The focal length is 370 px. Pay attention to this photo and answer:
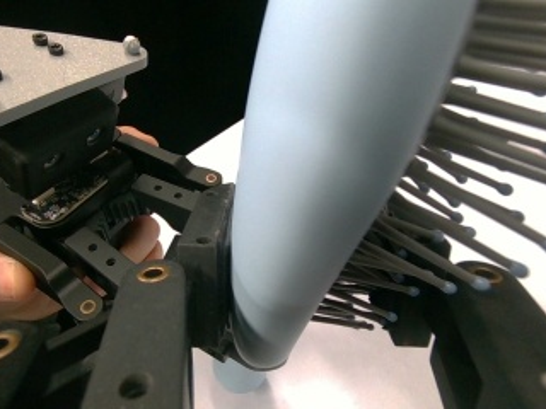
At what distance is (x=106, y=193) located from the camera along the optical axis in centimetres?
15.7

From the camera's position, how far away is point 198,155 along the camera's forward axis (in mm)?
480

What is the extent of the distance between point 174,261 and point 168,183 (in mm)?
103

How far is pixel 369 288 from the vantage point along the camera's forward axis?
8.7 cm

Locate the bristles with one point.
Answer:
[453,222]

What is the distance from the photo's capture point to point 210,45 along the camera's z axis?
105.5 centimetres

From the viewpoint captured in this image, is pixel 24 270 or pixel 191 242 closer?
pixel 191 242

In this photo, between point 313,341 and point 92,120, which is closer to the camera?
point 92,120

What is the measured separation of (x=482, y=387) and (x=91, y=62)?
0.459 feet

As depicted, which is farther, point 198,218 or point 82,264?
point 82,264

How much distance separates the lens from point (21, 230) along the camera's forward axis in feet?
0.464

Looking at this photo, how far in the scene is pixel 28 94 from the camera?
0.370ft

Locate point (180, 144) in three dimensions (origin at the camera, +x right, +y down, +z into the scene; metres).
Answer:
(-0.279, -0.181, 1.106)

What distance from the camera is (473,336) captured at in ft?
0.195

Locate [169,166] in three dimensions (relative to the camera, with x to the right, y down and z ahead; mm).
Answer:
(-47, -17, 169)

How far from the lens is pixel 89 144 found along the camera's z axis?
147mm

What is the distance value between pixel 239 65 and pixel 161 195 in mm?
1058

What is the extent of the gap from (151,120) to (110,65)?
3.157ft
